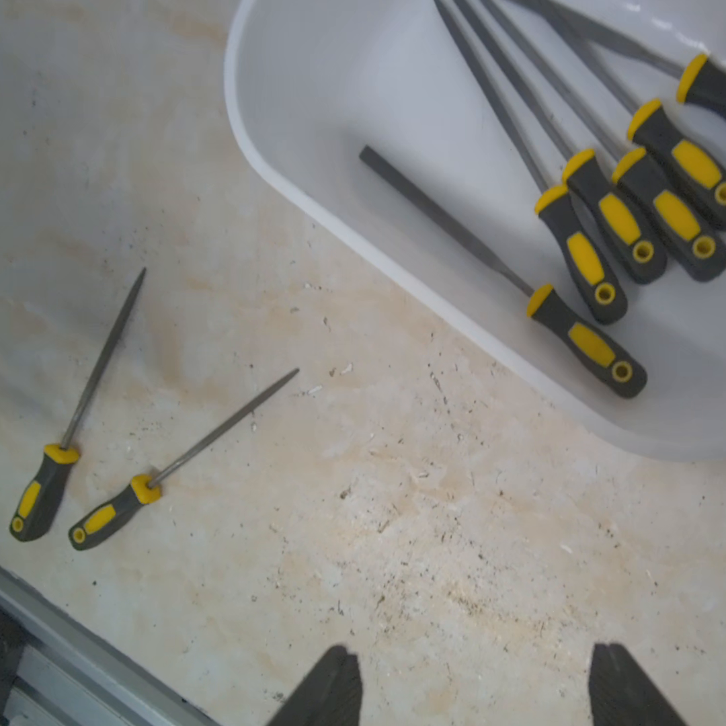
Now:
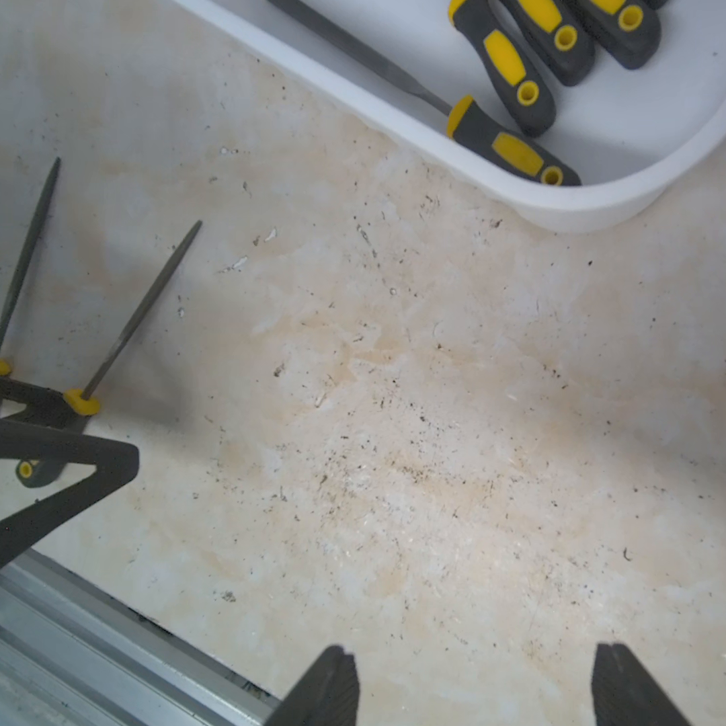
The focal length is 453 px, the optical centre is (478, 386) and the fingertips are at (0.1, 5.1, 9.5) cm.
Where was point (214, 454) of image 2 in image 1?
[275, 561]
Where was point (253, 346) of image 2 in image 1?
[322, 468]
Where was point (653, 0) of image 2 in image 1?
[723, 227]
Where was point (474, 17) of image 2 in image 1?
[559, 217]
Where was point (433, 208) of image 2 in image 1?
[505, 368]
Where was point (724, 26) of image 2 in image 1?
out of view
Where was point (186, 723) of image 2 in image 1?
out of view
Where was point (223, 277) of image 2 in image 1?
[297, 400]
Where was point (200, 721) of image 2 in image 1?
out of view
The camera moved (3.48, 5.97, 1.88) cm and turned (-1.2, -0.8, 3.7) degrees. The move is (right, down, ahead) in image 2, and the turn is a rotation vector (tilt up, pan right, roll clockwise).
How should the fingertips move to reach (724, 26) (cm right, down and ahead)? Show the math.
In image 1: out of view, so can't triangulate
Depth by eye ≈ 16.1 cm
Right of the camera ≈ 8.8 cm
Down from the camera ≈ -12.0 cm
From the fingertips = (right, down, depth) - fingertips = (8.8, -12.0, 16.1) - (0.1, 5.1, 9.5) = (8.7, -17.1, 6.6) cm
Between the fingers? no
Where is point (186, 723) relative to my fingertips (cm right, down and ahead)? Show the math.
In image 1: out of view, so can't triangulate
Depth by eye ≈ 24.4 cm
Right of the camera ≈ -15.8 cm
Down from the camera ≈ 17.0 cm
From the fingertips = (right, down, depth) - fingertips = (-15.8, 17.0, 24.4) - (0.1, 5.1, 9.5) = (-15.9, 11.9, 14.9) cm
Between the fingers? no
